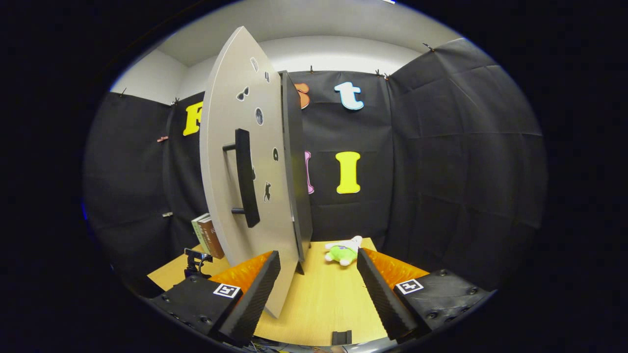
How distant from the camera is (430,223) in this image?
66.5cm

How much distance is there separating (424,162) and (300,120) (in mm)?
702

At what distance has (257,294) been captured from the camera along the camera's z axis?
72 mm

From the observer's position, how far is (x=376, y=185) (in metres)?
0.992

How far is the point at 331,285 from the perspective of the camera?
49.2 cm

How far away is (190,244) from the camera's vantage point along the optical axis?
98.6cm

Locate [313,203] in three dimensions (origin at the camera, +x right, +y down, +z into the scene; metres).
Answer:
(-0.010, 0.165, 1.004)

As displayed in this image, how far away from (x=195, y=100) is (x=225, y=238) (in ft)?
4.666

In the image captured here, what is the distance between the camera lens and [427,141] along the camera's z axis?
672 mm

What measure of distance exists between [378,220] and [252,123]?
3.455ft

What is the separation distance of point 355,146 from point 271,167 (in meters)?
0.734

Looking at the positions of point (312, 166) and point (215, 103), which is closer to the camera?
point (215, 103)

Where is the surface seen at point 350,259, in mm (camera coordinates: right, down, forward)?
(157, 400, 613)

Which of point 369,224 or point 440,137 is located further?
point 369,224

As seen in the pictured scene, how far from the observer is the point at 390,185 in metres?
0.991

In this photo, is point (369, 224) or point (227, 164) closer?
point (227, 164)

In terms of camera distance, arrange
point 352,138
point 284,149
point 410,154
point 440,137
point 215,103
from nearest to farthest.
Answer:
point 215,103 → point 284,149 → point 440,137 → point 410,154 → point 352,138

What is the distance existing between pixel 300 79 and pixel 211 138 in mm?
1062

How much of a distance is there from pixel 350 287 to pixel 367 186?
708mm

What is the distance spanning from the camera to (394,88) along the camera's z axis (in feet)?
2.713

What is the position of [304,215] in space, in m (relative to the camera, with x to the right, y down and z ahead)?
(-0.040, 0.160, 0.622)

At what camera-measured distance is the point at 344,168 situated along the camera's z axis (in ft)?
3.208

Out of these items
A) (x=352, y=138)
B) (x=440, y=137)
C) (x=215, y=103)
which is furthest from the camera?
(x=352, y=138)
